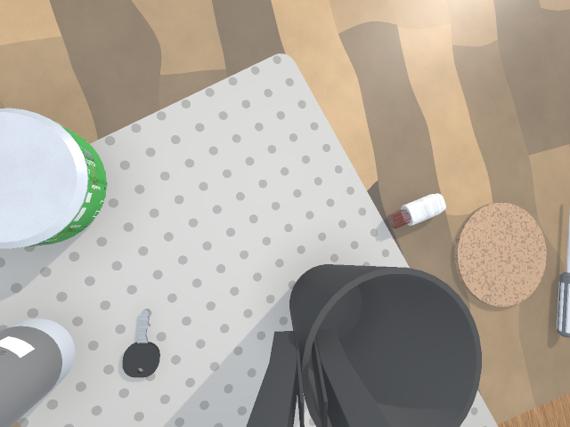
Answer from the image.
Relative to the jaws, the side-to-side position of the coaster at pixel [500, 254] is 189 millimeters to the right.
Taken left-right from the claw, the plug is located 104 millimeters to the right.
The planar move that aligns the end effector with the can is 152 millimeters to the left and 75 millimeters up.
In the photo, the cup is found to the right of the gripper.
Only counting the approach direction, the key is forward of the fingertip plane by 55 millimeters.
